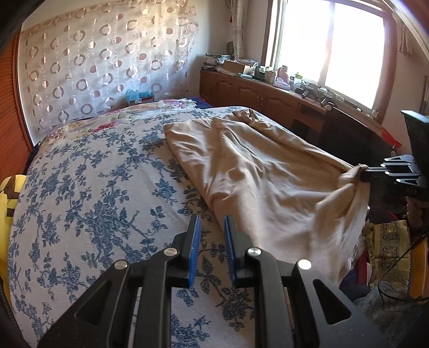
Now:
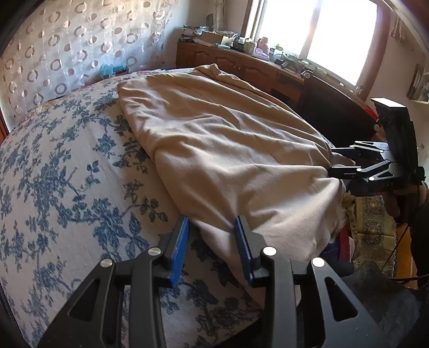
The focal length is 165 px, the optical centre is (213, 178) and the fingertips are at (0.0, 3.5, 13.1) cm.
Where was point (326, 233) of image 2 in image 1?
[347, 261]
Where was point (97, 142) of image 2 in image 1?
[156, 187]
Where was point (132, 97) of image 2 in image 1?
[182, 141]
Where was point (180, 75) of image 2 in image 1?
[221, 121]
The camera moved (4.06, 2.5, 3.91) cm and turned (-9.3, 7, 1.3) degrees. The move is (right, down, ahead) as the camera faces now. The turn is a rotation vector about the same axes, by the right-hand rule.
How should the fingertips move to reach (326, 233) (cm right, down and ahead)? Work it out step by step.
Same point in image 1: (347, 261)
Lens distortion: too large to triangulate
Depth ≈ 13.6 cm
Right of the camera ≈ 11.8 cm
Down from the camera ≈ 5.8 cm
From the fingertips = (right, down, depth) - fingertips = (11.8, 5.8, 13.6) - (0.0, 3.5, 13.1) = (11.8, 2.3, 0.5) cm
Between the fingers? no
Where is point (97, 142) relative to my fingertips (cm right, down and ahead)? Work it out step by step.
Same point in image 1: (156, 187)
Lens distortion: too large to triangulate
Depth ≈ 16.7 cm
Right of the camera ≈ -14.5 cm
Down from the camera ≈ -4.5 cm
From the fingertips = (right, down, depth) - fingertips = (-14.5, -4.5, 16.7) - (0.0, 3.5, 13.1) = (-14.5, -8.0, 3.6) cm
Between the fingers? no
